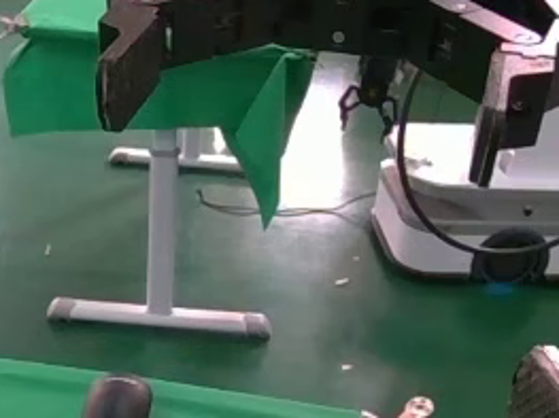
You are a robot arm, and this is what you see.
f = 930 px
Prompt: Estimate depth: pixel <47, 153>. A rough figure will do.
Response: About 327 cm

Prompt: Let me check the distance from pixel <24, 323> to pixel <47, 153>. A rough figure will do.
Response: About 109 cm

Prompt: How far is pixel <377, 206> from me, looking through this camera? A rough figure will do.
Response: About 293 cm

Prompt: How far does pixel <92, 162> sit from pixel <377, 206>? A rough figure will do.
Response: About 101 cm

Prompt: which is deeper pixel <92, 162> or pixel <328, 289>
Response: Pixel <92, 162>

